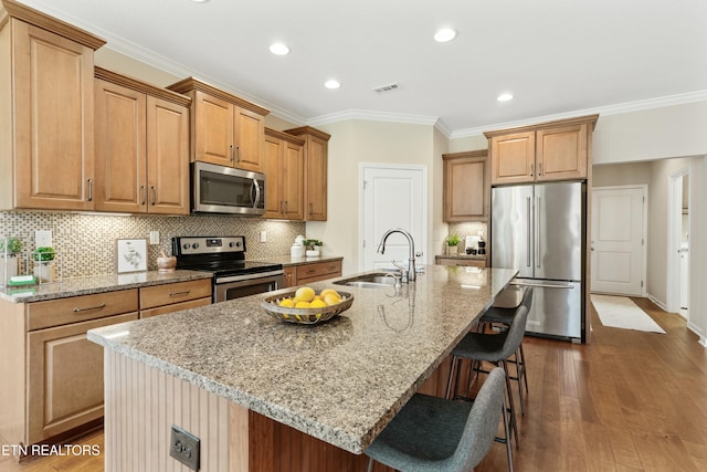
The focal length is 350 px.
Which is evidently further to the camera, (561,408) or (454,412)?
(561,408)

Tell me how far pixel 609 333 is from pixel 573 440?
2737mm

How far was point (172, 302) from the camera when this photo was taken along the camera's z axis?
2.49m

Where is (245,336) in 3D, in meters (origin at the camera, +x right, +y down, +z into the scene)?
(-0.35, 0.32, 1.14)

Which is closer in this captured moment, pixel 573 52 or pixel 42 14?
pixel 42 14

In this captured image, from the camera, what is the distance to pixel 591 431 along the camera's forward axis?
2.18 metres

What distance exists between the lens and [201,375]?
0.83 metres

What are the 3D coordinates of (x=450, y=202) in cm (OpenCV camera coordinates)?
(138, -47, 505)

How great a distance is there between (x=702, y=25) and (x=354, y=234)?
3.45 meters

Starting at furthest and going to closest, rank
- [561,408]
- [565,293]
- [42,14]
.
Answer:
[565,293] → [561,408] → [42,14]

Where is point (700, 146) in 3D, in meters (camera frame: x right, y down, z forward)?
(3.68, -0.95, 3.75)

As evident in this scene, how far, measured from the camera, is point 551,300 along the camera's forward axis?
3977 millimetres

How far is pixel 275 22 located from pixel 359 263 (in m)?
2.72

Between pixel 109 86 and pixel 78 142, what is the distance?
1.60ft

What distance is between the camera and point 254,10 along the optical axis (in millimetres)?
2389

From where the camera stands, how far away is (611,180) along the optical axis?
21.3 ft

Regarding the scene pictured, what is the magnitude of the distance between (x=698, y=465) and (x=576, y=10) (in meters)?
2.78

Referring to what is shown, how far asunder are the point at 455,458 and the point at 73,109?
9.00 feet

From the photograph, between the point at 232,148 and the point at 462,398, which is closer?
the point at 462,398

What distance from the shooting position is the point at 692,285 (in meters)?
4.20

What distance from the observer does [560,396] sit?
265cm

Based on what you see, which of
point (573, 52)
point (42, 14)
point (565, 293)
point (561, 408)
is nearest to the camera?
point (42, 14)

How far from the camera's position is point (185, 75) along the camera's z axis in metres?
3.23
